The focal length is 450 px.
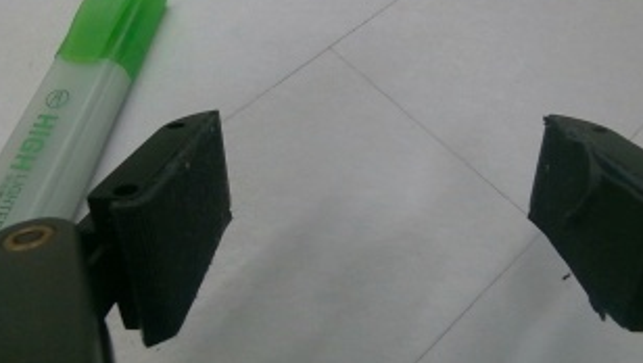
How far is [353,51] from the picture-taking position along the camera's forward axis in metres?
0.159

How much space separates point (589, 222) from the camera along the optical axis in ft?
0.271

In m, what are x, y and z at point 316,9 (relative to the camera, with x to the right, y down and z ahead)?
(-0.002, -0.064, 0.169)

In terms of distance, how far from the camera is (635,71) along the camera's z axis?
144mm

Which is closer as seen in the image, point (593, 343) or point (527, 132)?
point (593, 343)

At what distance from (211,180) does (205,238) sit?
0.013 meters

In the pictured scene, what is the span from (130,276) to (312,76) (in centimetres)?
9.8

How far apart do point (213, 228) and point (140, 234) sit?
2.7 cm

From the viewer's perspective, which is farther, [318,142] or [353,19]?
[353,19]

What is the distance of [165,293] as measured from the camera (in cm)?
8.0

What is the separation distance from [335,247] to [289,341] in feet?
0.091

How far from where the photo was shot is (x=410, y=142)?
14.1 cm

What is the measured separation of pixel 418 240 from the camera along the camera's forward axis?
126 millimetres

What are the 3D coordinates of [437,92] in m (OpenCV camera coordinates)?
(0.038, -0.029, 0.148)

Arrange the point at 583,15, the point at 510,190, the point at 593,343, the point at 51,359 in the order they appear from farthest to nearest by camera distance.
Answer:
the point at 583,15, the point at 510,190, the point at 593,343, the point at 51,359

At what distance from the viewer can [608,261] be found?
0.078 metres

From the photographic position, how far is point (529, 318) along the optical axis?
11.4 cm

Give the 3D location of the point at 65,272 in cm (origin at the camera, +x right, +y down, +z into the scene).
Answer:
(-3.6, 1.3, 6.6)

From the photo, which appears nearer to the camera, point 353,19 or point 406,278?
point 406,278

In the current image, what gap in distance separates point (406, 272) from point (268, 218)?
42 mm

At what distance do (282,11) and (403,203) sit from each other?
8.8cm

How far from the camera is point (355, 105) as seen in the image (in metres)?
0.149

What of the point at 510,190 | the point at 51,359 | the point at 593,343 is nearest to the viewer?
the point at 51,359
